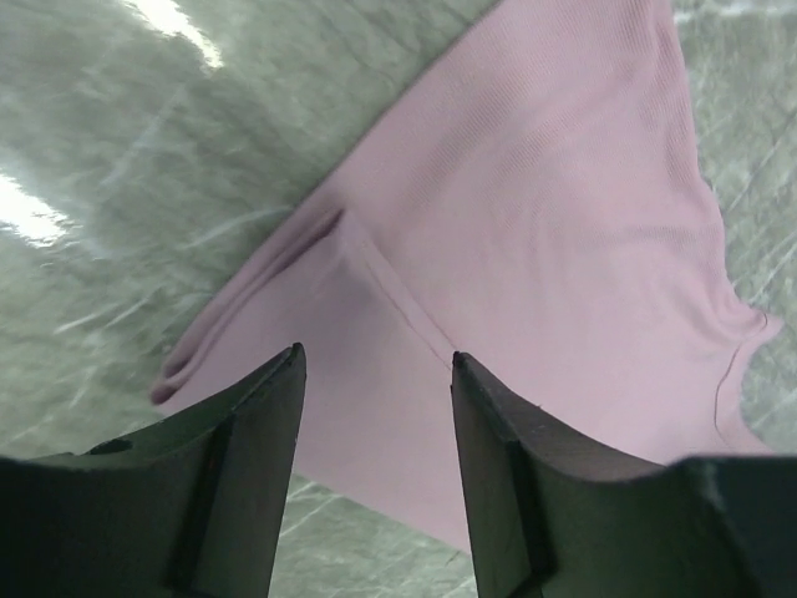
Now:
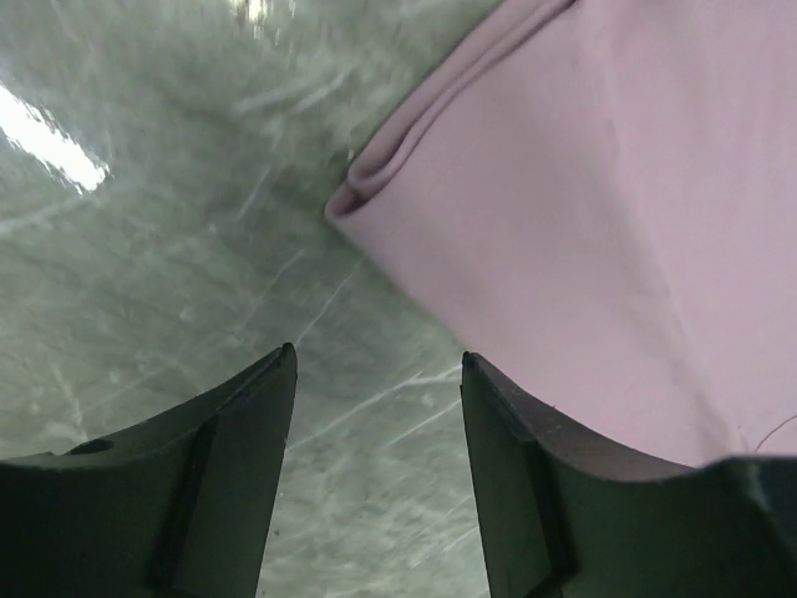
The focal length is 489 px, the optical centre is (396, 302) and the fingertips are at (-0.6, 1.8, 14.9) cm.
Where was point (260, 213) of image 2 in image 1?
[92, 401]
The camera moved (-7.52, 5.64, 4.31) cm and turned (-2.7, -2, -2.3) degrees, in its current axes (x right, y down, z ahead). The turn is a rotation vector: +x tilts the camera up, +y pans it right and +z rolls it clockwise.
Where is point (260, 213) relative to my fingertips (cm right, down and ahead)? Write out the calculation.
Same point in image 1: (92, 401)
Lens distortion: small
Without the rotation = (92, 401) rotated by (2.7, 2, 2.3) degrees = (114, 364)
Disparity in y = 364 - 213 = 151 px
Pixels from centre = 364 - 302 = 62 px
Depth = (focal length * move down - pixels from centre * move ahead) / disparity = (489 * 5.64 - 62 * 4.31) / 151 = (2757.96 - 267.22) / 151 = 2490.74 / 151 = 16.5 cm
Right of the camera = (x - centre x) * depth / focal length = (260 - 396) * 16.5 / 489 = -4.6 cm
Down from the camera = (y - centre y) * depth / focal length = (213 - 302) * 16.5 / 489 = -3.0 cm
From the fingertips = (right, down, depth) - fingertips = (-4.6, -3.0, 16.5) - (-0.6, 1.8, 14.9) = (-4.0, -4.8, 1.6) cm
Is that point where the fingertips would close? no
